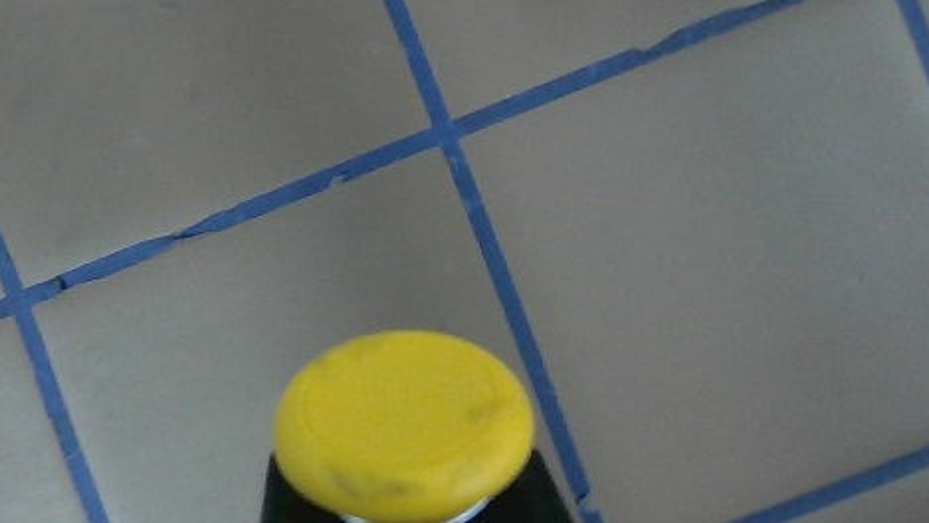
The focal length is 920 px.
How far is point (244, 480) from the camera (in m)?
0.474
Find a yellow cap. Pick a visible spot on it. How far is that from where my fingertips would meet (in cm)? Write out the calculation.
Where the fingertips would meet: at (405, 514), depth: about 16.0 cm
Yellow cap: at (405, 428), depth: about 13.7 cm
Forward = object depth - fingertip depth = 13.7 - 16.0 = -2.3 cm
Right of the fingertips: about -0.2 cm
Down from the fingertips: about -2.1 cm
Straight-line distance = sqrt(forward^2 + right^2 + down^2) = sqrt((-2.3)^2 + (-0.2)^2 + (-2.1)^2) = 3.1 cm
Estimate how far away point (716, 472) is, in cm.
46.4
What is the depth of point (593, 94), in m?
0.468
